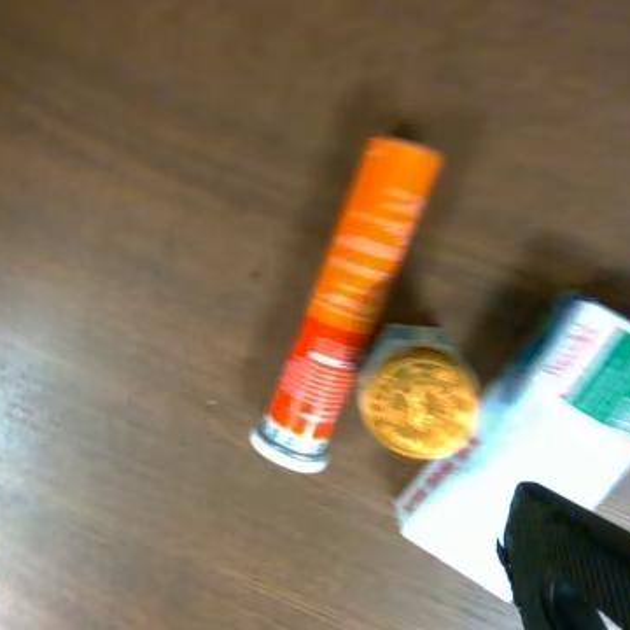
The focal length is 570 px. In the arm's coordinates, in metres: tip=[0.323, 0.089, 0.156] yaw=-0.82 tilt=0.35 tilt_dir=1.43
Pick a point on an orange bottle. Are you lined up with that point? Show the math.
Orange bottle: at (399, 167)
Where the gripper would land: (311, 338)
Offset right in the picture ~ 0.030 m
Offset up in the picture ~ 0.066 m
Picture right, in the arm's axes = (cos(yaw), sin(yaw)) = (cos(-0.82), sin(-0.82)) = (0.682, -0.731)
Picture up, in the arm's axes = (-sin(yaw), cos(yaw)) = (0.731, 0.682)
Move = offset right * picture right + offset up * picture up = 0.030 * (0.682, -0.731) + 0.066 * (0.731, 0.682) = (0.069, 0.023) m
Target = tip + move = (0.323, 0.089) + (0.069, 0.023) = (0.392, 0.112) m
Length of the move = sqrt(0.069**2 + 0.023**2) = 0.073 m
Lined up (within 0.02 m)? 0.073 >= 0.02, so no
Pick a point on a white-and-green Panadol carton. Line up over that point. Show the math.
White-and-green Panadol carton: at (602, 385)
Where the gripper would land: (311, 338)
Offset right in the picture ~ 0.108 m
Offset up in the picture ~ -0.012 m
Picture right, in the arm's axes = (cos(yaw), sin(yaw)) = (cos(-0.82), sin(-0.82)) = (0.682, -0.731)
Picture up, in the arm's axes = (-sin(yaw), cos(yaw)) = (0.731, 0.682)
Move = offset right * picture right + offset up * picture up = 0.108 * (0.682, -0.731) + (-0.012) * (0.731, 0.682) = (0.065, -0.087) m
Target = tip + move = (0.323, 0.089) + (0.065, -0.087) = (0.388, 0.002) m
Length of the move = sqrt(0.065**2 + (-0.087)**2) = 0.109 m
Lined up already (within 0.02 m)? 0.109 >= 0.02, so no
